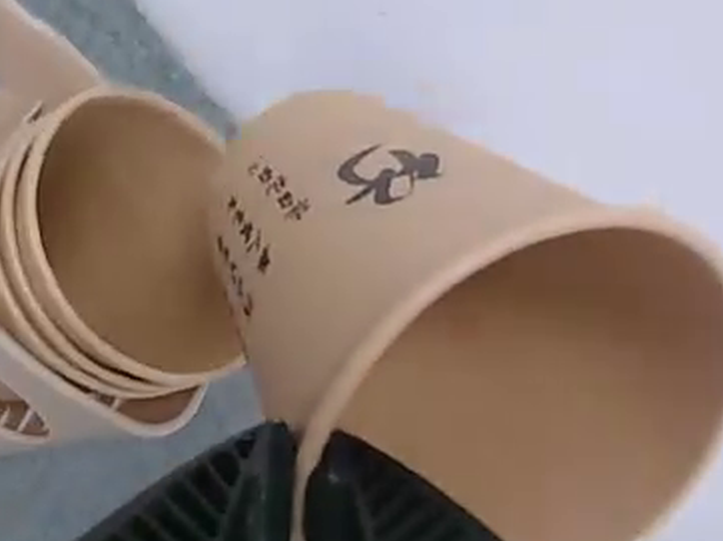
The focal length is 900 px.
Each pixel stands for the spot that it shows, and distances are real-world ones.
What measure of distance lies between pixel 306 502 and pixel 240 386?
357 millimetres

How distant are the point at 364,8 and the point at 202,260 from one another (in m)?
0.245

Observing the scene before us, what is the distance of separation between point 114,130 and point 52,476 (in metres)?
0.197

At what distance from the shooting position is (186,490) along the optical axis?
10.9 centimetres

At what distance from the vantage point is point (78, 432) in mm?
234

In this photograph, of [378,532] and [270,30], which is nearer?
[378,532]

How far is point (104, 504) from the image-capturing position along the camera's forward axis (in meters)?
0.394

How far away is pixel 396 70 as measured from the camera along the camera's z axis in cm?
48.0

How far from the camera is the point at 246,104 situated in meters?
0.522

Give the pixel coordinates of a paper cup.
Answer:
[474,324]

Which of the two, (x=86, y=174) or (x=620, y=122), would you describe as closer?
(x=86, y=174)

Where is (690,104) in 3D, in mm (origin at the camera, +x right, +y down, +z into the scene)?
(160, -81, 440)

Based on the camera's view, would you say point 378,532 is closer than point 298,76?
Yes

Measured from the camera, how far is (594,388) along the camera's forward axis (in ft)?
0.586

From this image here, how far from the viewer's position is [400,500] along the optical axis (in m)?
0.111

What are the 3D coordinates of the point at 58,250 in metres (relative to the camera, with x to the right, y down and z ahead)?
(-0.090, -0.006, 0.270)

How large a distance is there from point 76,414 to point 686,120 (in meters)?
0.341

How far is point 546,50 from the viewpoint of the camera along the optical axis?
44.5 cm
